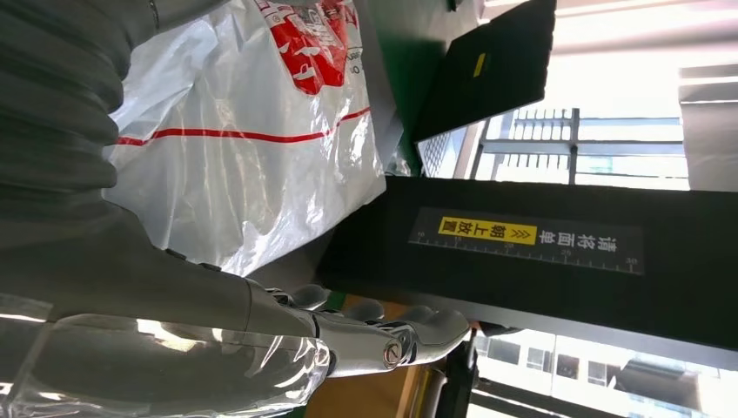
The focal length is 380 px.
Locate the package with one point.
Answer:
[244,148]

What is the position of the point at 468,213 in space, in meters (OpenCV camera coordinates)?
(0.110, 0.000, 0.410)

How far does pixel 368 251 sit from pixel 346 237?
0.033 meters

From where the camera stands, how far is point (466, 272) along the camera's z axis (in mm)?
375

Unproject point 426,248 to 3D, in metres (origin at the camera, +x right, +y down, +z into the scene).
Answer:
(0.062, 0.037, 0.398)

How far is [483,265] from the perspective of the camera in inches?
14.77

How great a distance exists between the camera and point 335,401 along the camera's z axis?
0.451 meters

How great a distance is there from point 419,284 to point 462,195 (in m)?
0.117

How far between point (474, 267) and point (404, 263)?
0.234 feet

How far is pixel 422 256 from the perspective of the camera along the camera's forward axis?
39.4 centimetres

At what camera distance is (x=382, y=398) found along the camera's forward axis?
43.8 cm

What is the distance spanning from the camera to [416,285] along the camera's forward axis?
1.240ft

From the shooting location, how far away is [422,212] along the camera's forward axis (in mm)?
423

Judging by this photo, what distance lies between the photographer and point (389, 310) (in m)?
0.467

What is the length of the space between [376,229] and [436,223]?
67 mm
